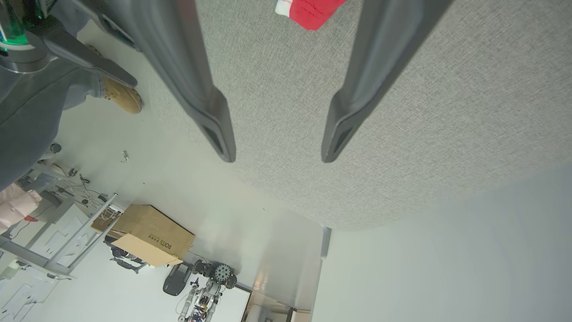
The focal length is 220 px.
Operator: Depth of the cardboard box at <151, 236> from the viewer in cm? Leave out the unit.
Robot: 184.2
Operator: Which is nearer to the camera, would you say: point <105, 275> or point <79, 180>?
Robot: point <79, 180>
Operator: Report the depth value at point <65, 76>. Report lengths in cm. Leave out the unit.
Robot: 64.1
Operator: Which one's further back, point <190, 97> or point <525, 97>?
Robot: point <525, 97>
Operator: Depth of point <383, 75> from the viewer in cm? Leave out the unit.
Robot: 6.5
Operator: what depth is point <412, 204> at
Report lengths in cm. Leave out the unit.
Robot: 34.7
